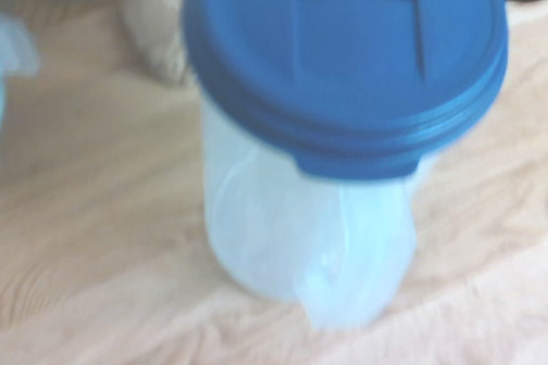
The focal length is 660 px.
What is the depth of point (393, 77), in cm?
24.1
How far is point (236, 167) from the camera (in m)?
0.315
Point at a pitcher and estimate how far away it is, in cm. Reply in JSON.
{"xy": [322, 226], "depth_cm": 32.5}
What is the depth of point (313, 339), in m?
0.410
